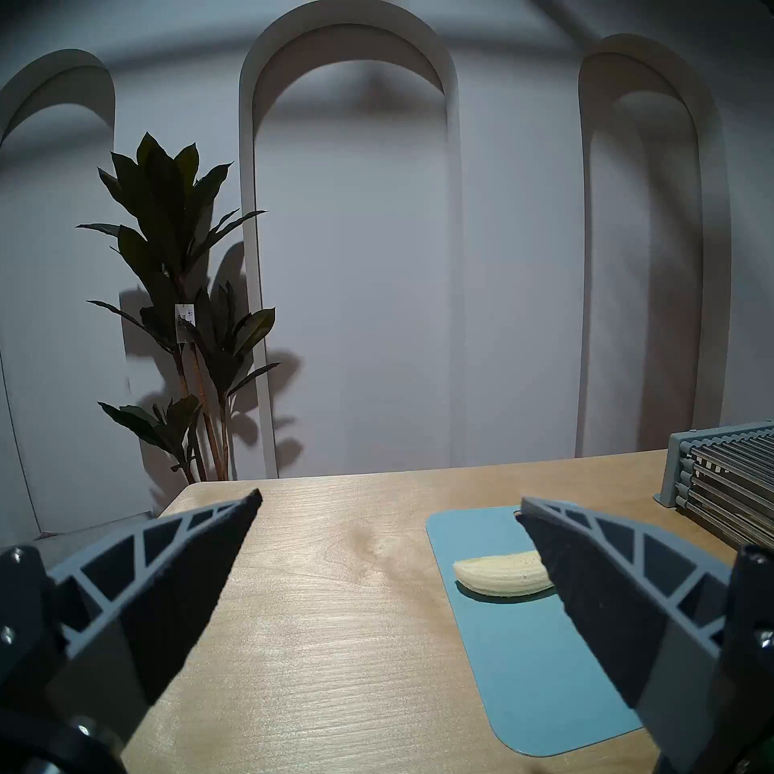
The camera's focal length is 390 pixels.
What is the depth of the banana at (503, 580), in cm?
31.6
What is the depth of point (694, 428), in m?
1.830
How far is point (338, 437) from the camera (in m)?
1.734
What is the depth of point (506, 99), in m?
1.331
